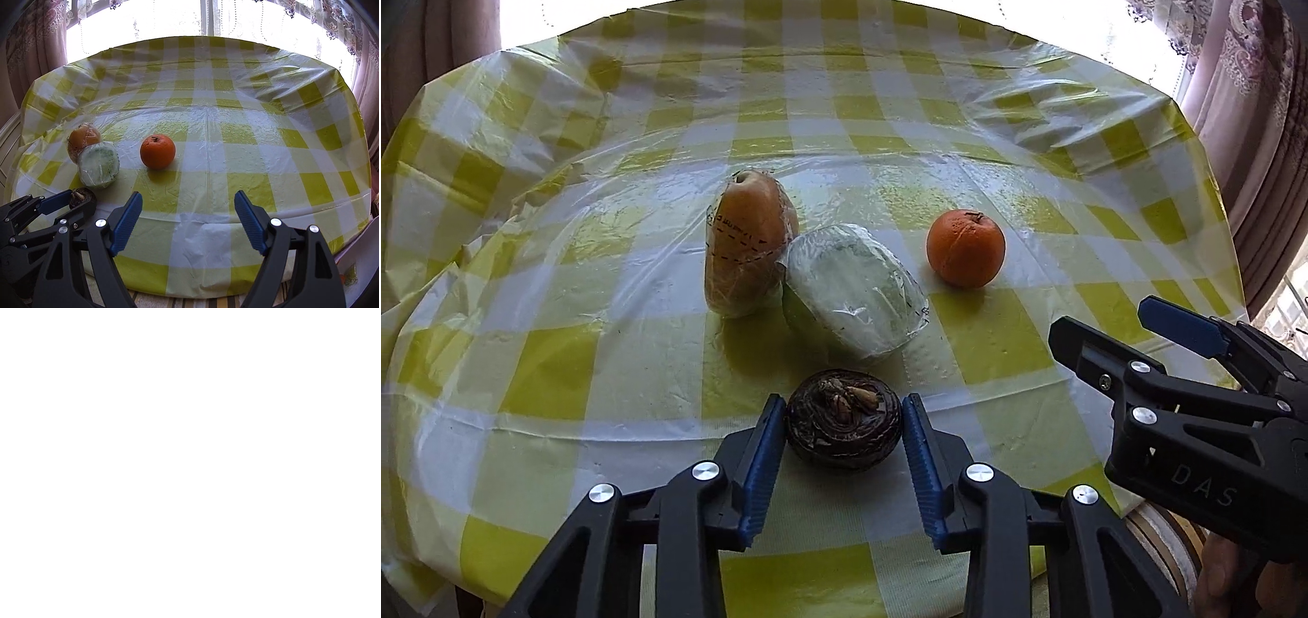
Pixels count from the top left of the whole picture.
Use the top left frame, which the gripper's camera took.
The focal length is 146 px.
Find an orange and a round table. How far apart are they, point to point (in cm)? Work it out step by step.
Orange: at (157, 151), depth ≈ 16.6 cm
Round table: at (237, 141), depth ≈ 21.7 cm
Gap in the image plane ≈ 11.2 cm
Depth gap = 21.7 - 16.6 = 5.1 cm
Straight-line distance = sqrt(gap in the image plane^2 + depth gap^2) = sqrt(11.2^2 + 5.1^2) = 12.3 cm
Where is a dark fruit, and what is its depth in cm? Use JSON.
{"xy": [80, 195], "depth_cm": 12.8}
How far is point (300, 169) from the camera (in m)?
0.172
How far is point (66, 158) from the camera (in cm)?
20.6
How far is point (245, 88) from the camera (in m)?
0.360
